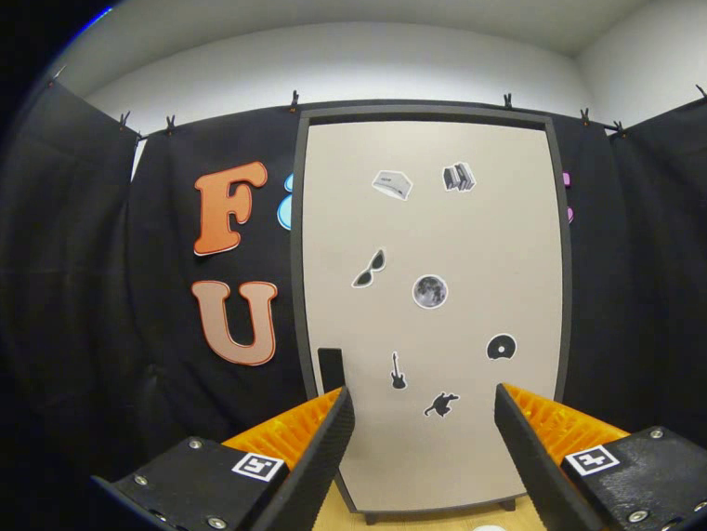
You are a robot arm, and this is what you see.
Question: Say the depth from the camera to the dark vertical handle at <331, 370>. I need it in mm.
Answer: Approximately 352 millimetres

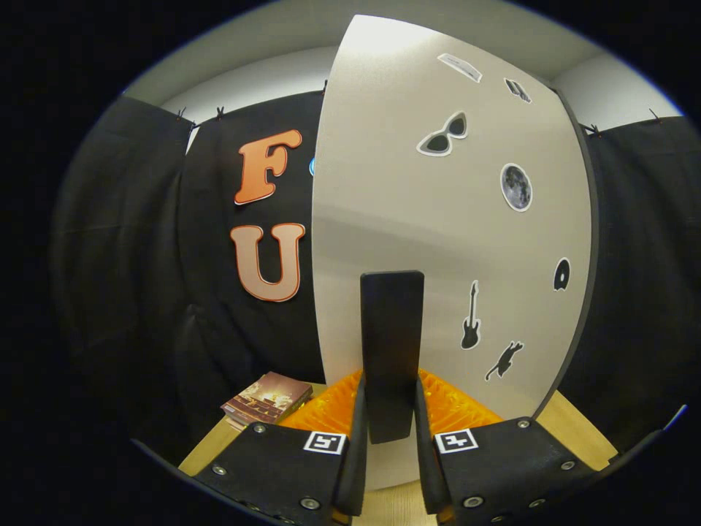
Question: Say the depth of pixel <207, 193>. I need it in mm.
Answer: Approximately 828 millimetres

